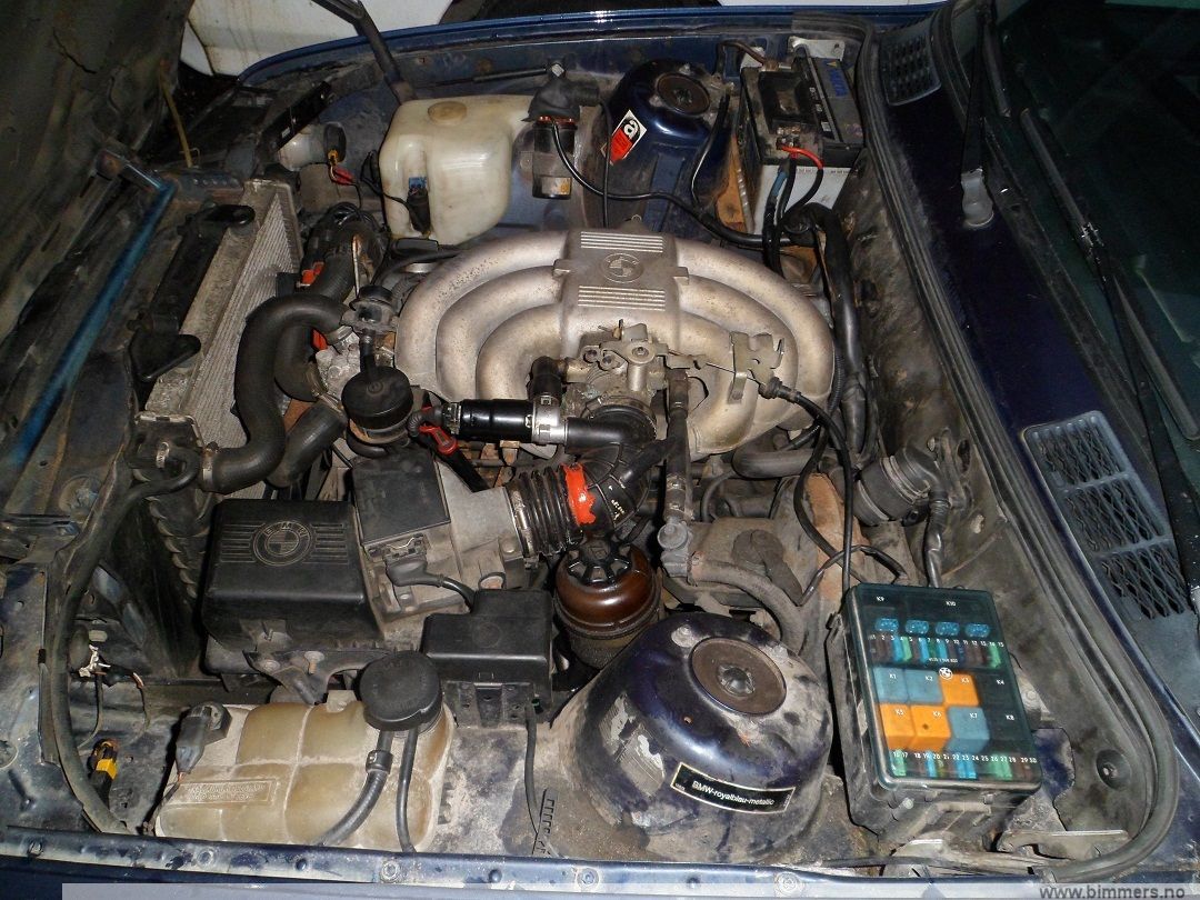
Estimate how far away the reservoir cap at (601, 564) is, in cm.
91.7
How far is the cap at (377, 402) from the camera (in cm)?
106.4
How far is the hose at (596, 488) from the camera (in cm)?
100.4
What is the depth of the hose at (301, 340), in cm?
128.3
